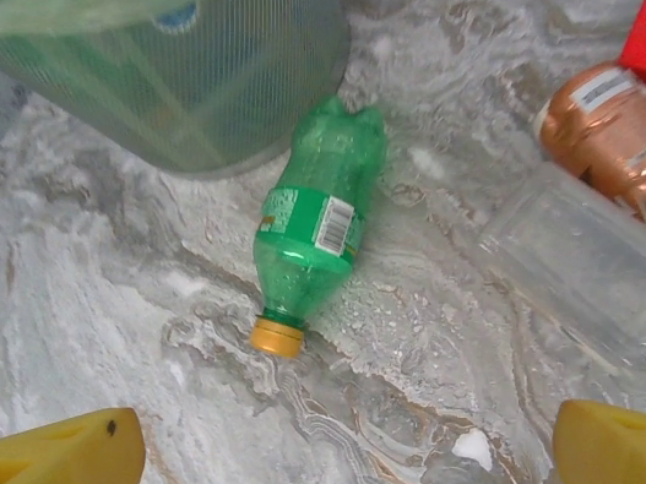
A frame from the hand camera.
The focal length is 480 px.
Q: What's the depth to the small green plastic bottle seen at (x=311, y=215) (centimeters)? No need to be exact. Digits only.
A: 27
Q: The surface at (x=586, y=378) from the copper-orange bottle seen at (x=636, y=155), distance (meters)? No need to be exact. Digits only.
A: 0.12
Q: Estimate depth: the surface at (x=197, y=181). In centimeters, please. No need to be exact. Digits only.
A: 39
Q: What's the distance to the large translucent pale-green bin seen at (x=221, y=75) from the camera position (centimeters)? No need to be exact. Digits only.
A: 28
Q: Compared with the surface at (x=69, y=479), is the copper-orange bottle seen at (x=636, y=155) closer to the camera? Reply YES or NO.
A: NO.
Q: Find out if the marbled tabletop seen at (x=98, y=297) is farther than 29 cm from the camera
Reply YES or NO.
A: YES.
